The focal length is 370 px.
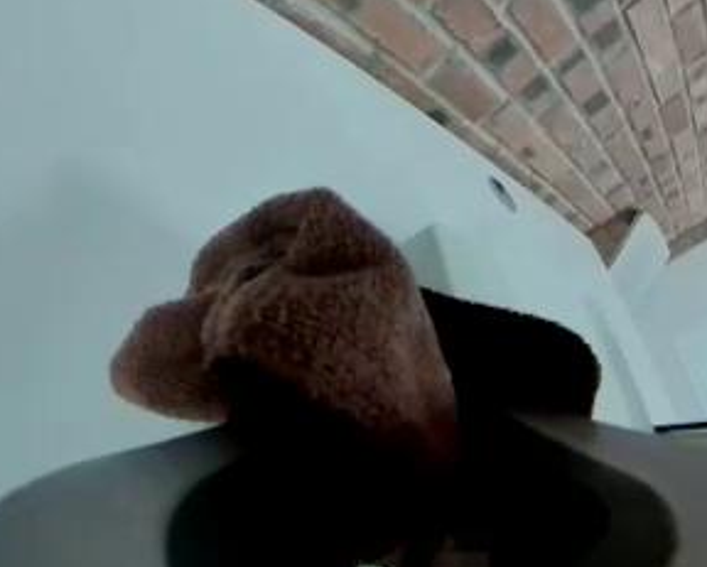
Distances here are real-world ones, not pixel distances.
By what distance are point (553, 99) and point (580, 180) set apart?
9.86 inches

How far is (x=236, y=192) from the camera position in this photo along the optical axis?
17.7 centimetres

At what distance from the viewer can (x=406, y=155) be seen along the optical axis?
1.027 feet

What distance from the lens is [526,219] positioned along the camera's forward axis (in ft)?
1.527

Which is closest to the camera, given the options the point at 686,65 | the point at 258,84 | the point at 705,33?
the point at 258,84

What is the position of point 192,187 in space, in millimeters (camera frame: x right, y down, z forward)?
(-74, -41, 162)

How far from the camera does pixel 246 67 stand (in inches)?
8.75

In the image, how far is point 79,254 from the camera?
0.391 feet

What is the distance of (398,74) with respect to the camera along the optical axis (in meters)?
0.363

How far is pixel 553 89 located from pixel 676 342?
3.533 feet

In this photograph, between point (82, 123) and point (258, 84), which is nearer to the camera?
point (82, 123)

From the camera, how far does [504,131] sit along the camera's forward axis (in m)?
0.461

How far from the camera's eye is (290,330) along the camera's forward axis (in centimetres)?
6.8

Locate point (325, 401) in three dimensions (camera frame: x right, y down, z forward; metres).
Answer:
(-0.005, 0.021, 0.068)

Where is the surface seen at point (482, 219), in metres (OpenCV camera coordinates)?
(0.131, -0.064, 0.360)

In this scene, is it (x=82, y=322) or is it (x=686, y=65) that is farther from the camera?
(x=686, y=65)

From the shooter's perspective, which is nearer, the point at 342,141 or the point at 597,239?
the point at 342,141

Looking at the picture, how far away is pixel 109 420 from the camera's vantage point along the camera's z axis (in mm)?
106

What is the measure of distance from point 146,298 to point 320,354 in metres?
0.093

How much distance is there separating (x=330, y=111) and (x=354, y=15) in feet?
0.417

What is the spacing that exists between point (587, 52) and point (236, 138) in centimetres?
43.8

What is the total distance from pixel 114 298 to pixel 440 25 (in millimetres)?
368

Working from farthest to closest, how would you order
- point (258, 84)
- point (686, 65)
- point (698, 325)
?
point (698, 325) → point (686, 65) → point (258, 84)
